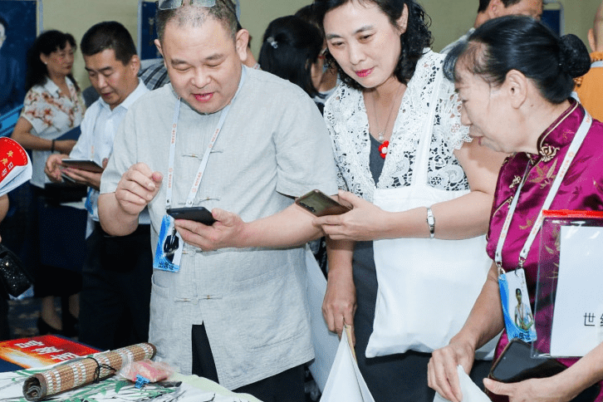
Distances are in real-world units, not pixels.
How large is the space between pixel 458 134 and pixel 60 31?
4554mm

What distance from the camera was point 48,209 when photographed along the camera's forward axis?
446 cm

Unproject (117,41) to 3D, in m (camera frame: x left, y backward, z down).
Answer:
(0.82, -3.67, -0.71)

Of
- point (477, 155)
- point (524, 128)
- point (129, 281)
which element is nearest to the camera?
point (524, 128)

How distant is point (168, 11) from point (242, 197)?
0.46 metres

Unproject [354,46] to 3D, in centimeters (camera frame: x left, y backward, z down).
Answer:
(-12, -196, -36)

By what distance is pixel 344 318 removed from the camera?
214 centimetres

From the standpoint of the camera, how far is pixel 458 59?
1.67 metres

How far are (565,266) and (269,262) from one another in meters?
0.74

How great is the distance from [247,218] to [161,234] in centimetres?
21

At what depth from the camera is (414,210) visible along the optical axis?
1.92 m

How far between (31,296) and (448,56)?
15.0 feet

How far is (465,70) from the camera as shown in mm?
1651

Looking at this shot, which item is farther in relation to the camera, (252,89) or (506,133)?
(252,89)

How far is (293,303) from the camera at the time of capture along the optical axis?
2064 millimetres

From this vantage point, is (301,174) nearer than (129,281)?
Yes

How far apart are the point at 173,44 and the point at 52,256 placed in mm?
2914

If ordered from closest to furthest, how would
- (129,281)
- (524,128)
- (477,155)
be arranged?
(524,128)
(477,155)
(129,281)

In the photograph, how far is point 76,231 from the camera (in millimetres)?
4330

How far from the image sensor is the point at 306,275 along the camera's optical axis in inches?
87.3

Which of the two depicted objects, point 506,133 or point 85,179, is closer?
point 506,133

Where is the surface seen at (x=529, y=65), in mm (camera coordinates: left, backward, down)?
(-419, -1596, -252)

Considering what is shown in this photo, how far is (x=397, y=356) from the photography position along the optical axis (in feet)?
7.01
